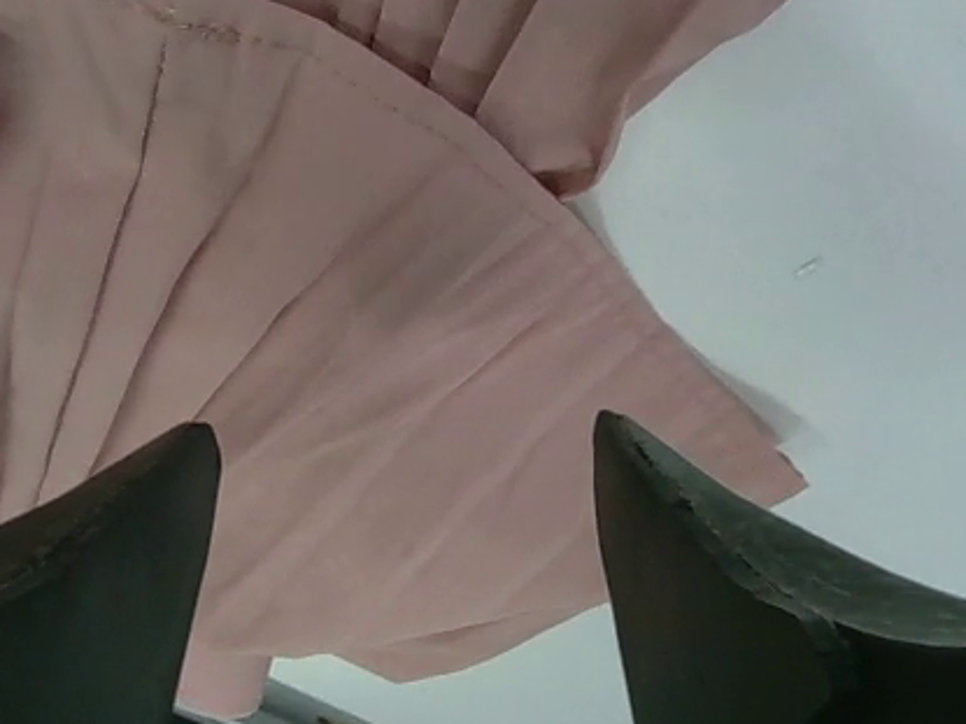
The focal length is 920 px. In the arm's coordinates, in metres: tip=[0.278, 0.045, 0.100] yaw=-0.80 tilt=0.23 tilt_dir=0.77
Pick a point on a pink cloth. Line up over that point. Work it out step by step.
Pink cloth: at (3, 33)
Where the gripper would land: (410, 228)
Error right in the image: about -0.071 m
Error up in the image: about 0.049 m
Image right, in the arm's axes = (cos(yaw), sin(yaw)) = (cos(-0.80), sin(-0.80)) = (0.697, -0.717)
Image up, in the arm's axes = (-sin(yaw), cos(yaw)) = (0.717, 0.697)
Move = error right * image right + error up * image up = -0.071 * (0.697, -0.717) + 0.049 * (0.717, 0.697) = (-0.014, 0.085) m
Goal = tip + move = (0.278, 0.045) + (-0.014, 0.085) = (0.264, 0.130) m
Distance to move = sqrt((-0.014)^2 + 0.085^2) = 0.086 m
Lined up before moving (within 0.02 m)? 0.086 >= 0.02, so no
